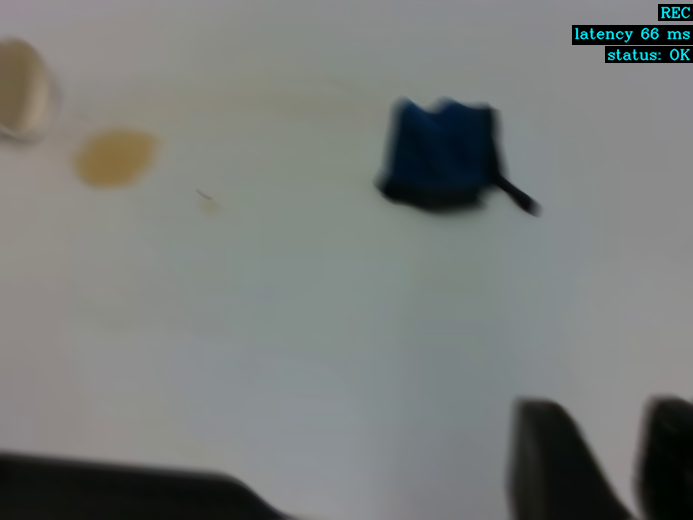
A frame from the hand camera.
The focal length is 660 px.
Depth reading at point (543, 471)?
about 9.7 cm
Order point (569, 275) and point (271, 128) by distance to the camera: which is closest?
point (569, 275)
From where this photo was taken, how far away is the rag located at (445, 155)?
about 59.9 cm
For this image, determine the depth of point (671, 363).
about 49.6 cm
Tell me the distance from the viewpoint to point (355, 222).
about 57.7 cm
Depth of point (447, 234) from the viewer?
about 56.8 cm
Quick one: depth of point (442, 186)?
about 57.9 cm
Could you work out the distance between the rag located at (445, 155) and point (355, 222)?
about 10.5 cm
